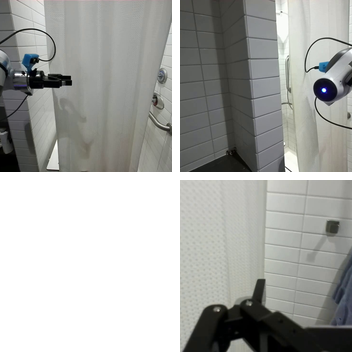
**Is the square hook at (332, 226) at less than 60 centimeters from the camera? Return a boolean.**
false

**Tell me if point (207, 248) is farther away than point (303, 187). Return a boolean.**
false

**How far away from the viewer does point (308, 217) sit (cm)?**
84.0 centimeters

**Find the depth of point (266, 338). (in cm)**
9.4 centimeters

**Given point (294, 284) and point (227, 330), return the one farther from the camera.**
point (294, 284)

